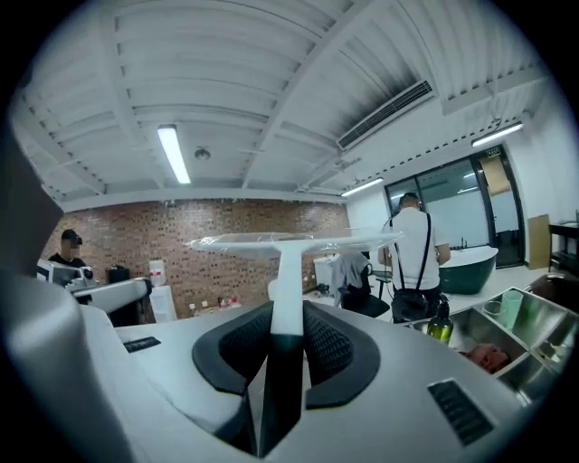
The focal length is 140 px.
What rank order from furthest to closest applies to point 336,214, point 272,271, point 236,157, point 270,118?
1. point 336,214
2. point 272,271
3. point 236,157
4. point 270,118

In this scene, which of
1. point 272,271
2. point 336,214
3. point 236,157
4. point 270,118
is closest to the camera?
point 270,118

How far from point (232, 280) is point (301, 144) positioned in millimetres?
4181

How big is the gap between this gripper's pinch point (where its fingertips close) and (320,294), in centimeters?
495.4

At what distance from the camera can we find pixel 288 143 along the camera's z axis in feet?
9.552

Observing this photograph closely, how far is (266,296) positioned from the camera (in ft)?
13.720

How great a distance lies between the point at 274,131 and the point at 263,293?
431.8 cm

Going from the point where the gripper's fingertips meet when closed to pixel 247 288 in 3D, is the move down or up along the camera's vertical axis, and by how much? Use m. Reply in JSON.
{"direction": "down", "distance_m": 1.550}

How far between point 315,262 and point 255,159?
13.671ft

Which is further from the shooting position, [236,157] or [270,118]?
[236,157]

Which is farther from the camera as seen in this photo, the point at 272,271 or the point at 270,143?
the point at 272,271

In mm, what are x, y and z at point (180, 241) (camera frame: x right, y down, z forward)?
(-2992, 168, 3319)

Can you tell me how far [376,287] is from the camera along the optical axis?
408.6 cm

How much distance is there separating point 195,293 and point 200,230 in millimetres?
1825

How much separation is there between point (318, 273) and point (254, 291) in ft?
8.280

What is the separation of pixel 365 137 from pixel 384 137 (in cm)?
65.4

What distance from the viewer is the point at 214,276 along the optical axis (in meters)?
3.602

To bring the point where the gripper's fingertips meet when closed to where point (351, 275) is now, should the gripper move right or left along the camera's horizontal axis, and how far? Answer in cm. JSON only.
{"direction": "right", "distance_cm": 117.5}

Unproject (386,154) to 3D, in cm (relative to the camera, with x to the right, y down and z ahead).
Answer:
(317.2, -257.7, 334.7)

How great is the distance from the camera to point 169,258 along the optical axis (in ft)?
10.180

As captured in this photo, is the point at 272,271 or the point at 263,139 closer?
the point at 263,139

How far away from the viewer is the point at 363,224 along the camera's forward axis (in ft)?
20.400

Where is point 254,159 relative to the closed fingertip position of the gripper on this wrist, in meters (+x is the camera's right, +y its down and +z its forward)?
(-0.760, -1.930, 2.947)

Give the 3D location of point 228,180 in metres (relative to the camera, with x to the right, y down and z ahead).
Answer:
(-1.906, -1.846, 4.152)

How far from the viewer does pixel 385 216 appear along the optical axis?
17.157ft

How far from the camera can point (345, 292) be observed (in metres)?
2.066

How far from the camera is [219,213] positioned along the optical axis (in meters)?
3.965
